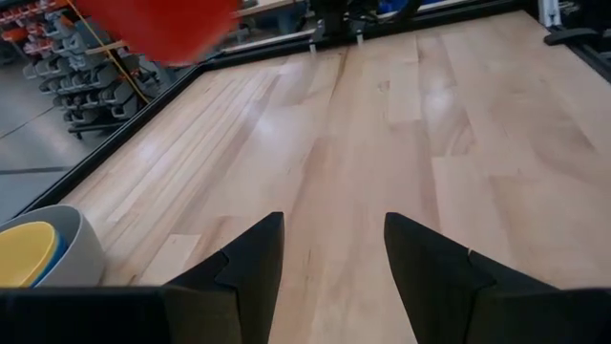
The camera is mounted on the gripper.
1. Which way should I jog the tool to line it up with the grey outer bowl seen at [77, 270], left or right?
left
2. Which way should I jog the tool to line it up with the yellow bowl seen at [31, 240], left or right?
left
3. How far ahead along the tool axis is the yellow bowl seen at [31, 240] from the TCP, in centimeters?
16.4
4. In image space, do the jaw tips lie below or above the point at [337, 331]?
above
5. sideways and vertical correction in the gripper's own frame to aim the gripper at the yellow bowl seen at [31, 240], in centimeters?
28.4 to the left and 10.8 down
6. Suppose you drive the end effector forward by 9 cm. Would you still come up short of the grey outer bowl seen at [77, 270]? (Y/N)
Y
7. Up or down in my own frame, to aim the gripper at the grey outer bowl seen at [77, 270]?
down
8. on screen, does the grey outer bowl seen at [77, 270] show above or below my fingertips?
below
